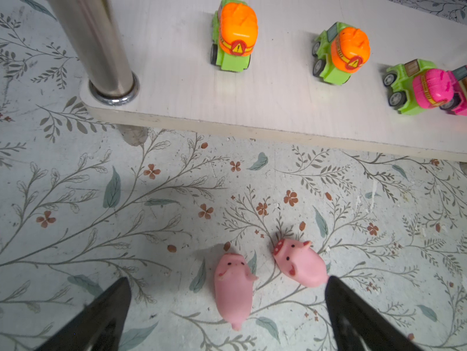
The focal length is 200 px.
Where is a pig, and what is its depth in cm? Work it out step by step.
Location: (302, 265)
Edge pixels: (284, 273), (316, 252)
Size in the image = √((316 − 284)² + (273 − 252)²) = 38 px
Actual size ≈ 3.3 cm
Depth = focal length × actual size ÷ size in the image = 200 × 3.3 ÷ 38 = 17.4 cm
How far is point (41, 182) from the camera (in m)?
0.16
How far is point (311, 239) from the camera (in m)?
0.20
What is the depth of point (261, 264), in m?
0.19
